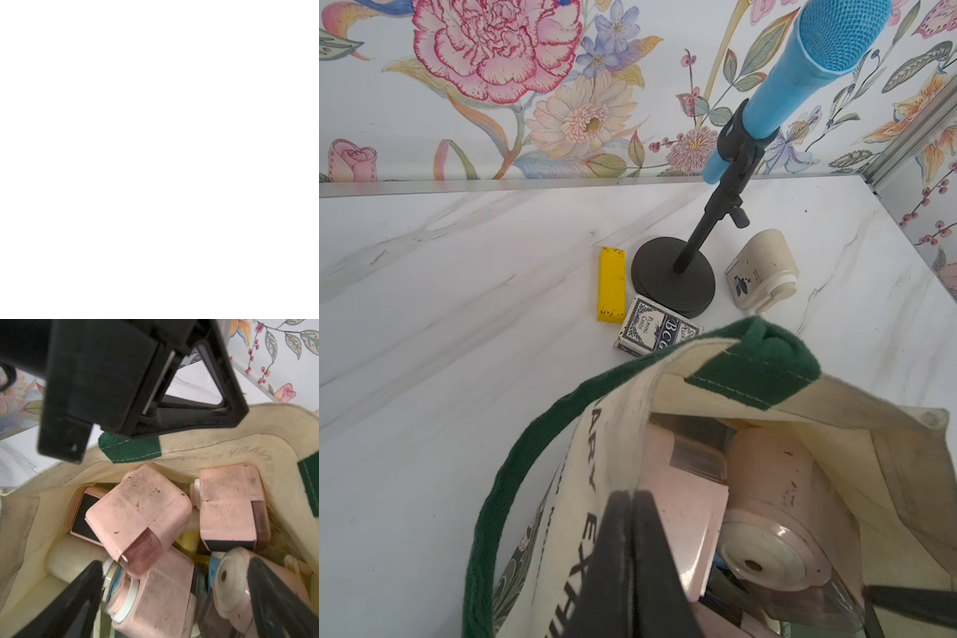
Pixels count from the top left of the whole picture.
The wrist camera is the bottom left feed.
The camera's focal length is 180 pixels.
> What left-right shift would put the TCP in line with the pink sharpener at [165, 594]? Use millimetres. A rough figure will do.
Left 7 mm
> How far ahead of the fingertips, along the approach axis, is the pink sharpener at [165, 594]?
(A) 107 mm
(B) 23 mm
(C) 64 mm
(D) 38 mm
D
